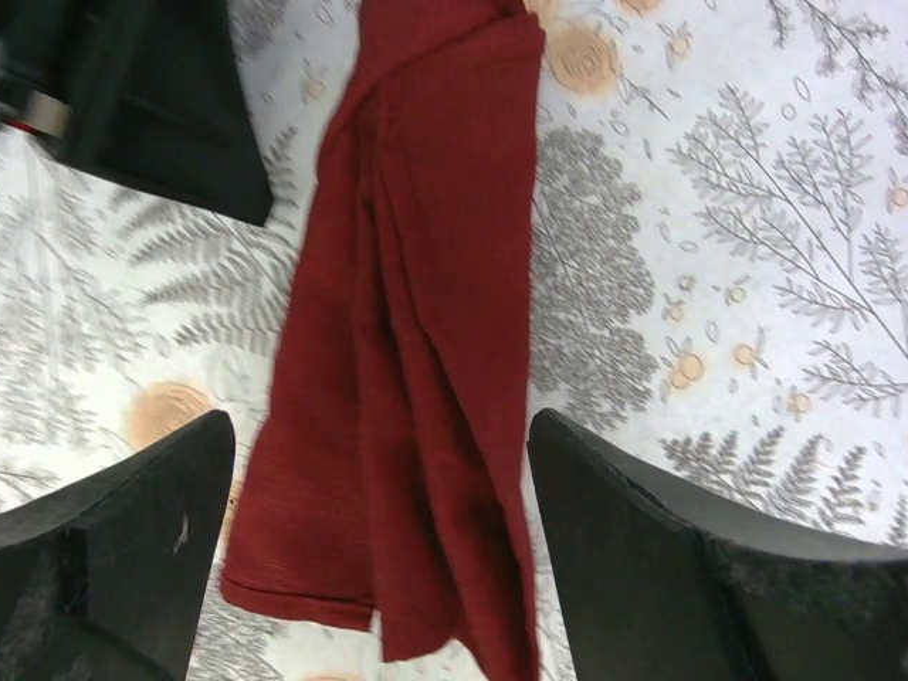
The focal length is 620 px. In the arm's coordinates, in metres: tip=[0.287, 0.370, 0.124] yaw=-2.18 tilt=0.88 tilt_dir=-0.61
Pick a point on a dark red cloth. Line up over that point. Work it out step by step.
Dark red cloth: pixel (379, 525)
Spot straight below the gripper: (383, 396)
Offset right in the image ≈ -0.002 m
Offset up in the image ≈ -0.048 m
Image right, in the arm's axes = (cos(yaw), sin(yaw)) = (cos(-2.18), sin(-2.18)) = (-0.572, -0.820)
Image up, in the arm's axes = (-sin(yaw), cos(yaw)) = (0.820, -0.572)
Move = offset right × image right + offset up × image up = -0.002 × (-0.572, -0.820) + (-0.048) × (0.820, -0.572) = (-0.038, 0.029) m
Goal = tip + move = (0.287, 0.370) + (-0.038, 0.029) = (0.249, 0.399) m
Length of the move = √((-0.038)² + 0.029²) = 0.048 m
Lined up to begin with (within 0.02 m)? 0.048 ≥ 0.02, so no
